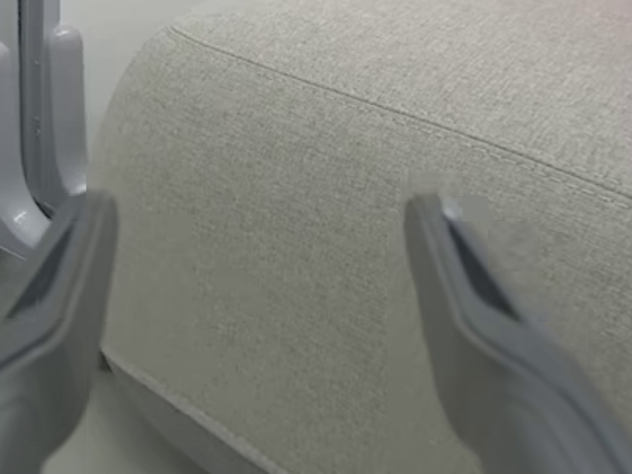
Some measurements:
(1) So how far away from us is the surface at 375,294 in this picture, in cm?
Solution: 35.4
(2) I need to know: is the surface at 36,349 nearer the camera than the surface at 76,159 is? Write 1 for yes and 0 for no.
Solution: 1
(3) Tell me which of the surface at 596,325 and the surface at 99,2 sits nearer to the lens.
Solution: surface at 596,325
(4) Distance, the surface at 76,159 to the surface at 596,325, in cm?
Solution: 58.0
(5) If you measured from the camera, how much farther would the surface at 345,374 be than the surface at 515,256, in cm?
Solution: 6.5
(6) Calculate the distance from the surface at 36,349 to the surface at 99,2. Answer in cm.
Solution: 70.1
